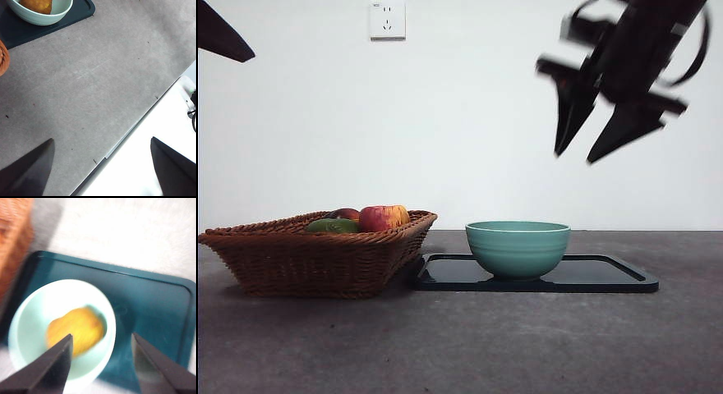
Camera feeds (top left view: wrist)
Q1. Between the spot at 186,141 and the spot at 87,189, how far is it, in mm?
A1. 267 millimetres

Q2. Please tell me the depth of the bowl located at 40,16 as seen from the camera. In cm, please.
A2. 31 centimetres

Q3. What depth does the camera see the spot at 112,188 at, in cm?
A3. 32 centimetres

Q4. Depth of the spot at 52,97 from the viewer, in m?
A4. 0.33 metres

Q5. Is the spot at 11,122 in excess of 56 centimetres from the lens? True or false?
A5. false

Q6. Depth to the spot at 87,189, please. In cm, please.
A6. 30 centimetres

